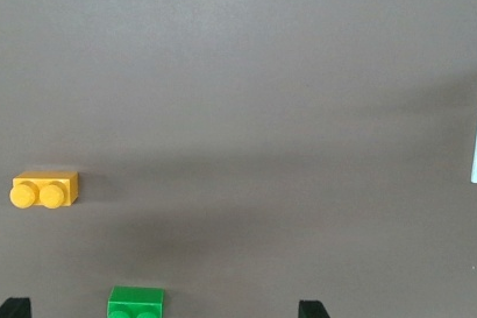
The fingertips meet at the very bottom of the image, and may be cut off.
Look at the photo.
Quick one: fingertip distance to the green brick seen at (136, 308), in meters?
0.38
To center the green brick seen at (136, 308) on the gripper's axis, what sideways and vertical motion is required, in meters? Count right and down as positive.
-0.06, 0.16
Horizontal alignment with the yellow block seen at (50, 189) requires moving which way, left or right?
left
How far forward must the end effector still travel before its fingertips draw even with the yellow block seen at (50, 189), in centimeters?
31
